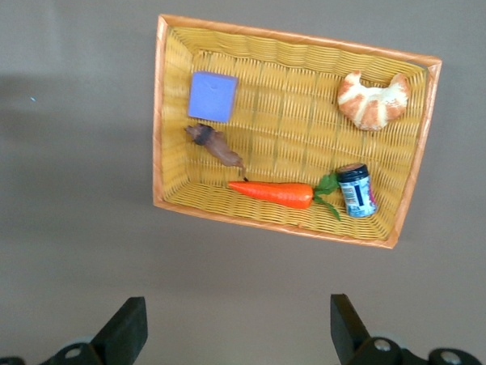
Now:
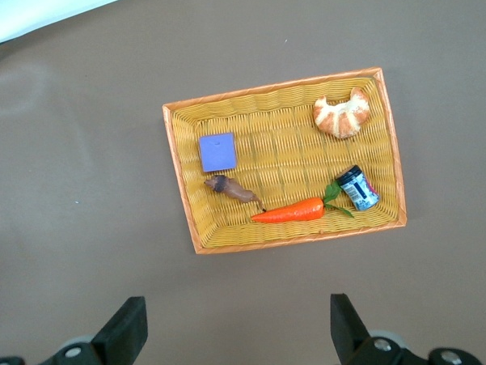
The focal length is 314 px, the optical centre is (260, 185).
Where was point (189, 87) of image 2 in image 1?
[202, 1]
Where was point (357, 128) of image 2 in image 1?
[383, 124]
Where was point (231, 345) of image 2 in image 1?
[168, 302]
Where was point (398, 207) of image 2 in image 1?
[392, 227]
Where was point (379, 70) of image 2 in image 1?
[438, 63]
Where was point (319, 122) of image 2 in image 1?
[342, 101]
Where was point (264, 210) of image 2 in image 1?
[245, 179]
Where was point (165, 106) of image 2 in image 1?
[162, 17]
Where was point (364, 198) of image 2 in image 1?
[359, 205]
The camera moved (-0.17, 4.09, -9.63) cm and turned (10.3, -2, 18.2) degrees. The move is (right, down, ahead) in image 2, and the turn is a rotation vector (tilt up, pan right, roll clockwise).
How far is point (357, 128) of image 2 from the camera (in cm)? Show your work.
Match in image 1: (383, 124)
Lens distortion: small
Without the rotation = (383, 124) rotated by (-10.3, 2, -18.2) degrees = (376, 144)
Shift in x = 376 − 357 = 19 px
Pixels from centre = 376 − 260 = 116 px
Depth = (focal length × move right − pixels from centre × move ahead) ÷ shift = (314 × (-0.17) − 116 × (-9.63)) ÷ 19 = (-53.38 − (-1117.08)) ÷ 19 = 1063.7 ÷ 19 = 56.0 cm
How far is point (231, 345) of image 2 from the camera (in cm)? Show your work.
Match in image 1: (168, 302)
Lens distortion: small
Without the rotation = (168, 302) rotated by (-10.3, 2, -18.2) degrees = (225, 394)
Shift in y = 394 − 345 = 49 px
Pixels from centre = 394 − 185 = 209 px
Depth = (focal length × move down − pixels from centre × move ahead) ÷ shift = (314 × 4.09 − 209 × (-9.63)) ÷ 49 = (1284.26 − (-2012.67)) ÷ 49 = 3296.93 ÷ 49 = 67.3 cm
